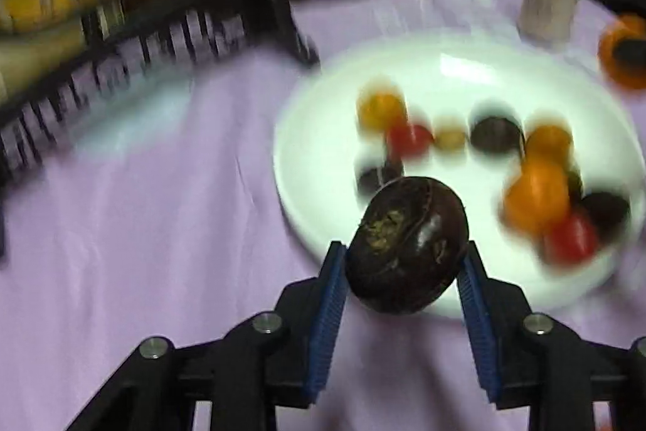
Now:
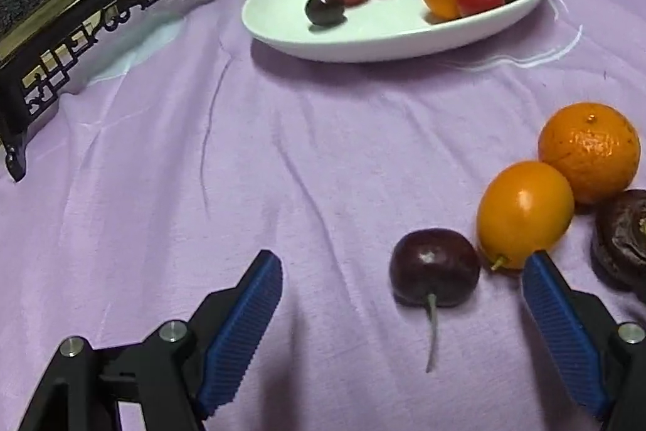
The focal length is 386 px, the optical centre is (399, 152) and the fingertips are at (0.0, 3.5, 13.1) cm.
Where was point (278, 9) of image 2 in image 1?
[321, 150]
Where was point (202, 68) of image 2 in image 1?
[218, 208]
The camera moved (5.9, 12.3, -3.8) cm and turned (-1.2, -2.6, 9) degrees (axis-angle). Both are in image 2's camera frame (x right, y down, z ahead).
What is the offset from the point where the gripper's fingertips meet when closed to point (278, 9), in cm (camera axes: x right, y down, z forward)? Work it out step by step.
In image 1: (321, 150)
Lens distortion: too large to triangulate
Depth by eye ≈ 30.9 cm
Right of the camera ≈ -10.6 cm
Down from the camera ≈ -12.5 cm
Offset = (right, down, depth) - fingertips = (-10.6, -12.5, 30.9) - (0.0, 3.5, 13.1) = (-10.6, -16.0, 17.8) cm
Is that point where the fingertips would close? no
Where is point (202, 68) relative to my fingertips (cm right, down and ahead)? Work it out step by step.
In image 1: (218, 208)
Lens distortion: too large to triangulate
Depth by eye ≈ 29.1 cm
Right of the camera ≈ -16.7 cm
Down from the camera ≈ -7.1 cm
Offset = (right, down, depth) - fingertips = (-16.7, -7.1, 29.1) - (0.0, 3.5, 13.1) = (-16.7, -10.6, 16.0) cm
Is that point where the fingertips would close? no
